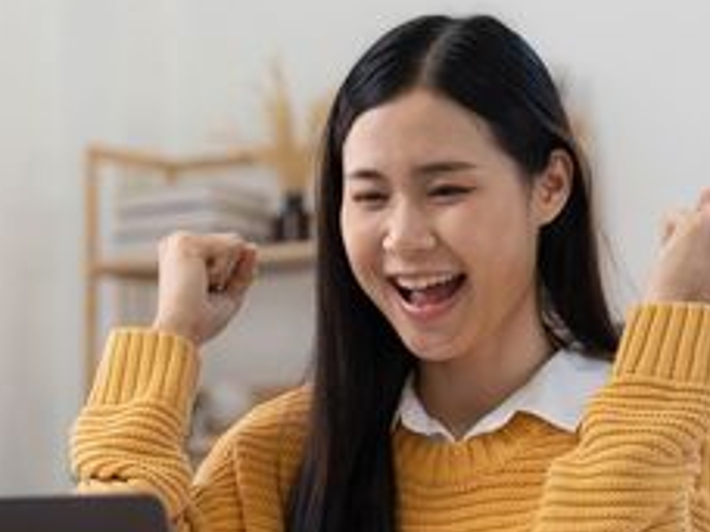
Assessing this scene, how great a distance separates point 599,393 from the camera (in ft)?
6.49

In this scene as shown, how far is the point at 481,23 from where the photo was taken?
7.34ft

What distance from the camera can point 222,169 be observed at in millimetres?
5351

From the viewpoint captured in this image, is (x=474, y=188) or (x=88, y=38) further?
(x=88, y=38)

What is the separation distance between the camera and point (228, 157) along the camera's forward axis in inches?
205

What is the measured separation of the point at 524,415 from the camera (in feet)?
7.20

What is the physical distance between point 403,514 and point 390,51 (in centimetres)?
34

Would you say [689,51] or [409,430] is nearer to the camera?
[409,430]

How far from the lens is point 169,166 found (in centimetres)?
533

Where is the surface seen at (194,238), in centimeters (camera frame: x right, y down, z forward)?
(-12, -2, 230)

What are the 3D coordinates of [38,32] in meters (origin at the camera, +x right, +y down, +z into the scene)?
(-0.59, -0.44, 5.50)

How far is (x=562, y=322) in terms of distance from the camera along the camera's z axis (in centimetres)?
226

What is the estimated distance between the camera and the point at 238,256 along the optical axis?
7.56ft

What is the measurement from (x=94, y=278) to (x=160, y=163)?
0.24m

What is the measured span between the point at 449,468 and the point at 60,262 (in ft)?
11.0

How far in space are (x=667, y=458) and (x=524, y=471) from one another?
237mm

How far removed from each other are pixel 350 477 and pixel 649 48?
2.73m

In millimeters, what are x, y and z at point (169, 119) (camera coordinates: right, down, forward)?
(-338, -268, 5396)

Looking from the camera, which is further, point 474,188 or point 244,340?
point 244,340

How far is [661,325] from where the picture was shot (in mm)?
1936

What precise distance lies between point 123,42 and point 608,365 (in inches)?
131
